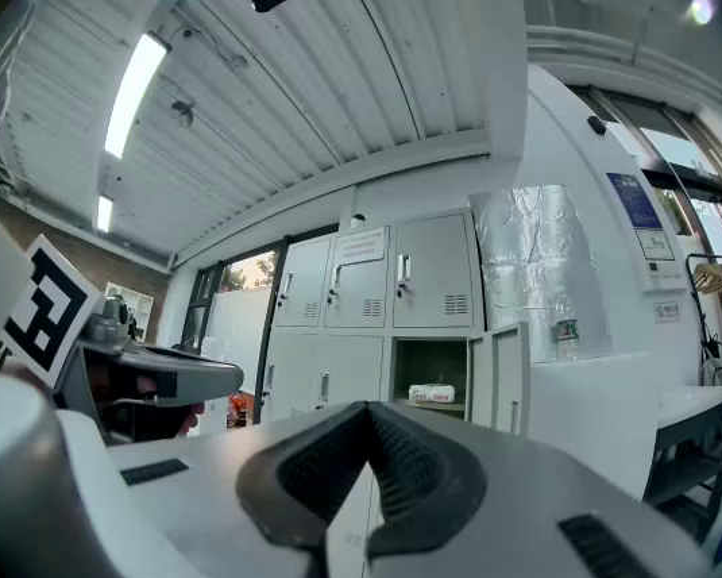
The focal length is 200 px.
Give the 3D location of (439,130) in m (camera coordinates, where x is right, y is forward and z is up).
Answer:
(0.602, 1.323, 1.267)

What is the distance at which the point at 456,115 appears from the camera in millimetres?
1187

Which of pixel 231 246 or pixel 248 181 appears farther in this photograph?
pixel 231 246

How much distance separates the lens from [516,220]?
0.64 metres

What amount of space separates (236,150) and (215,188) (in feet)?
2.08

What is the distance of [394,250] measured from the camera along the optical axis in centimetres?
76.6

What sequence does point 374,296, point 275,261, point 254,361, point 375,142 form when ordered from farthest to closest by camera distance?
point 275,261, point 254,361, point 375,142, point 374,296

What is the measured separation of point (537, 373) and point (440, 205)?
3.737 ft

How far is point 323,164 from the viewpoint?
1.67 m

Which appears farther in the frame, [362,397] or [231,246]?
[231,246]

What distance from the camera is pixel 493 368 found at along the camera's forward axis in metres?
0.40

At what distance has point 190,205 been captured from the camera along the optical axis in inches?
80.10

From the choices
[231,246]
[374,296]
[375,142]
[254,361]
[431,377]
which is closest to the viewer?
[374,296]

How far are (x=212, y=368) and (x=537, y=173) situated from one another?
6.088ft

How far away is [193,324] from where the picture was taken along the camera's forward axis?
2693mm

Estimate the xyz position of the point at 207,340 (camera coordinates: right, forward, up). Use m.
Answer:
(-1.339, 1.521, -0.439)

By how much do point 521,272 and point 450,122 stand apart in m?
1.41

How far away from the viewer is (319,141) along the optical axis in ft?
4.75

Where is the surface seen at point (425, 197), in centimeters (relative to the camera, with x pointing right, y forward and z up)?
(45.7, 135.1, 65.6)

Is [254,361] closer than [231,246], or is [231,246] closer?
[254,361]

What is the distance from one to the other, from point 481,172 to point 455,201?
0.36m

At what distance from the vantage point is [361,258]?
822mm

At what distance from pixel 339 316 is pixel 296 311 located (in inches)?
9.15
